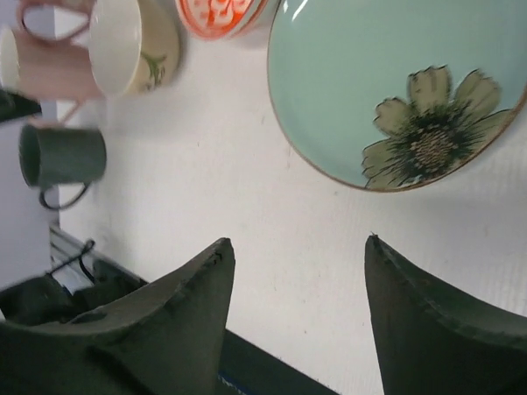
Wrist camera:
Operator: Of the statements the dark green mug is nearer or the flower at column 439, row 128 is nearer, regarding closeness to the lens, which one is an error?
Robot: the dark green mug is nearer
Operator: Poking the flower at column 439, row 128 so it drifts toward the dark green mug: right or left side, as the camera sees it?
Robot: right
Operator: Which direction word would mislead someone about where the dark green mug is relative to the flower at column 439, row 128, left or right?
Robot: right
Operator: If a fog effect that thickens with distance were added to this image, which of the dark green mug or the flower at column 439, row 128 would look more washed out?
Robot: the dark green mug
